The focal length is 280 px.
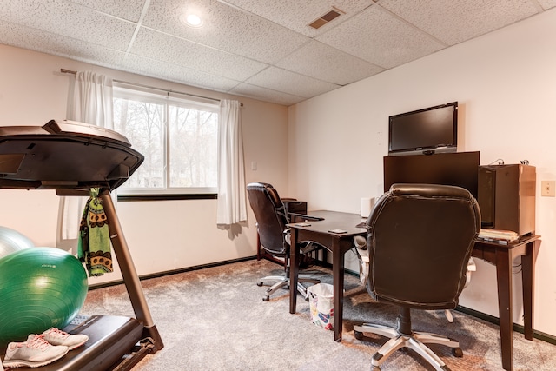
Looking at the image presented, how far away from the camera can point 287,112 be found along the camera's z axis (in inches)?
175

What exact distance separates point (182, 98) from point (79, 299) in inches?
101

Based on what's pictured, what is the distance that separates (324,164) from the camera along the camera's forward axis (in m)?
3.79

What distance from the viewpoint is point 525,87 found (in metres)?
2.09

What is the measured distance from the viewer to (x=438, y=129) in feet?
8.30

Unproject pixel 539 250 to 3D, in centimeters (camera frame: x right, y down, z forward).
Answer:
(188, 47, 205)

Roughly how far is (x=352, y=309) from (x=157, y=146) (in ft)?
8.97

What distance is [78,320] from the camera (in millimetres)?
1692

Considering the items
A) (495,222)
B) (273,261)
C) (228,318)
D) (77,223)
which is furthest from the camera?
(273,261)

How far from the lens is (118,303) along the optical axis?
256 centimetres

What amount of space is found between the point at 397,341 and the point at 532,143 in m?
1.70

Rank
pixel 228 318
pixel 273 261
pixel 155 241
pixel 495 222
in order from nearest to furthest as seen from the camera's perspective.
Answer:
1. pixel 495 222
2. pixel 228 318
3. pixel 155 241
4. pixel 273 261

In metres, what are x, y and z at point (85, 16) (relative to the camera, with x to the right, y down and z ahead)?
(-1.41, -1.24, 2.08)

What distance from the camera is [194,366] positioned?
5.65ft

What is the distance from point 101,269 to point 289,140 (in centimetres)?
322

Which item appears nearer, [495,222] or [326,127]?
[495,222]

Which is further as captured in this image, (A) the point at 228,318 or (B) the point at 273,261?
(B) the point at 273,261

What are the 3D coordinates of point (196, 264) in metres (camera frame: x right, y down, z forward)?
(-1.03, 1.00, 3.59)

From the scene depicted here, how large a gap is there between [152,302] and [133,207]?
1.08 meters

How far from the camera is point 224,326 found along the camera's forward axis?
220cm

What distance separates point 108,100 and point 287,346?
285 cm

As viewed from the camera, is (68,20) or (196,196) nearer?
(68,20)

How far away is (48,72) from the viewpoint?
2.70m
